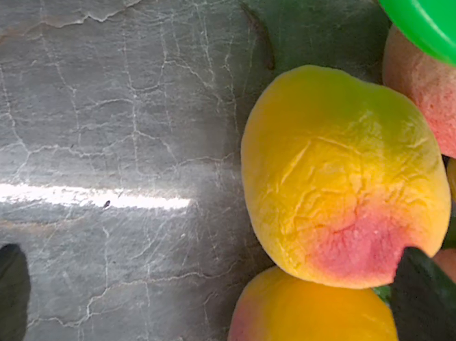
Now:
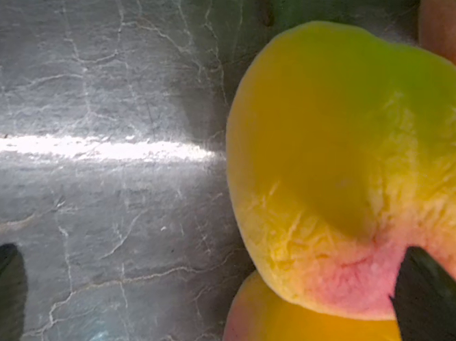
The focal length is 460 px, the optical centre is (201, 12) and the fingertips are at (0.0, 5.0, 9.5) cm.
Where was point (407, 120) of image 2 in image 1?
[376, 129]
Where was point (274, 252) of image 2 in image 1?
[283, 227]
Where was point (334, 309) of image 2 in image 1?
[326, 276]
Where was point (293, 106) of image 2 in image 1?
[295, 121]
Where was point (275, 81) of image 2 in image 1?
[280, 103]
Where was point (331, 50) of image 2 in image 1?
[320, 82]
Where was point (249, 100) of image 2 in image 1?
[259, 118]
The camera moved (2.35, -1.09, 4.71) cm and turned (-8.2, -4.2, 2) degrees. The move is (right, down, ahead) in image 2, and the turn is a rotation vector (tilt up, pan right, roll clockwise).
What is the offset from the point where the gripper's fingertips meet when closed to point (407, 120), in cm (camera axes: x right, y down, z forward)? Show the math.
Match in image 1: (376, 129)
Lens distortion: small
Corrected for the turn = (376, 129) rotated by (8.2, 4.2, -2) degrees = (414, 57)
Disparity in y = 57 - 120 = -63 px
Pixels from centre = 57 - 12 = 45 px
Depth = (focal length · move down - pixels from centre · move ahead) / disparity = (460 · (-1.09) - 45 · 4.71) / (-63) = (-501.4 - 211.95) / (-63) = -713.35 / (-63) = 11.3 cm
Right of the camera ≈ 5.1 cm
Down from the camera ≈ 2.5 cm
Offset = (right, down, depth) - fingertips = (5.1, 2.5, 11.3) - (0.0, 5.0, 9.5) = (5.1, -2.5, 1.8) cm
Is that point where the fingertips would close? no
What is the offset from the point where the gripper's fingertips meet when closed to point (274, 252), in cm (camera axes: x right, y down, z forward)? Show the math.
Match in image 1: (283, 227)
Lens distortion: small
Corrected for the turn = (283, 227) rotated by (8.2, 4.2, -2) degrees = (319, 151)
Disparity in y = 151 - 252 = -101 px
Pixels from centre = 151 - 12 = 139 px
Depth = (focal length · move down - pixels from centre · move ahead) / disparity = (460 · (-1.09) - 139 · 4.71) / (-101) = (-501.4 - 654.69) / (-101) = -1156.09 / (-101) = 11.4 cm
Right of the camera ≈ 1.8 cm
Down from the camera ≈ 5.6 cm
Offset = (right, down, depth) - fingertips = (1.8, 5.6, 11.4) - (0.0, 5.0, 9.5) = (1.8, 0.6, 1.9) cm
Is that point where the fingertips would close? maybe
